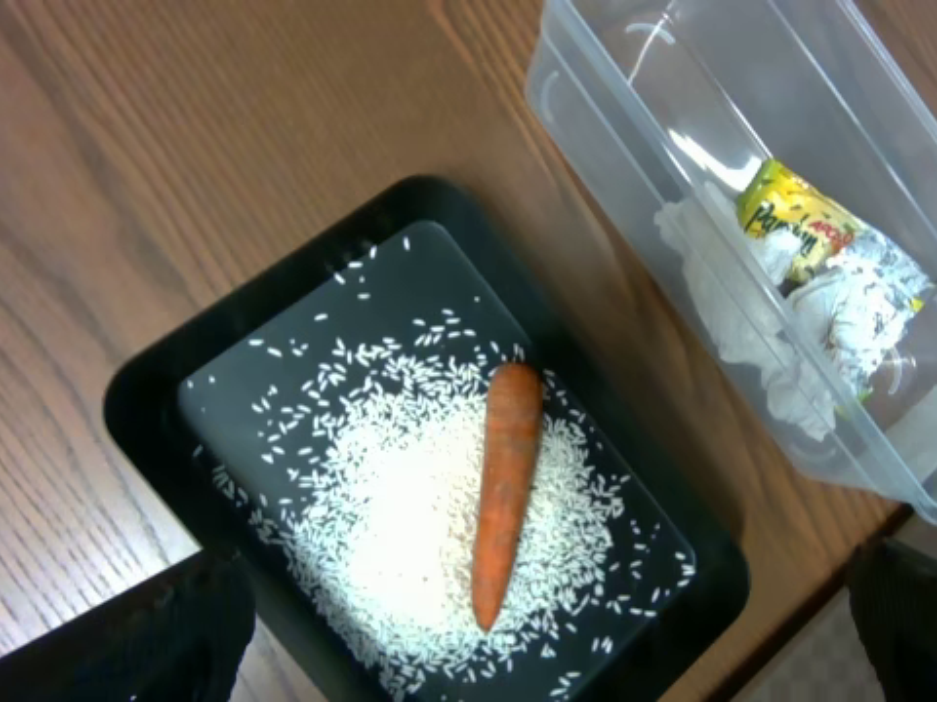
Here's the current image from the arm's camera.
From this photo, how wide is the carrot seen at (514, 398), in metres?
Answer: ~0.023 m
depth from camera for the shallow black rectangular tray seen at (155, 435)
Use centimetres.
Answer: ~28.9 cm
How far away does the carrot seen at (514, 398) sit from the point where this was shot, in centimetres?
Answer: ~31.1 cm
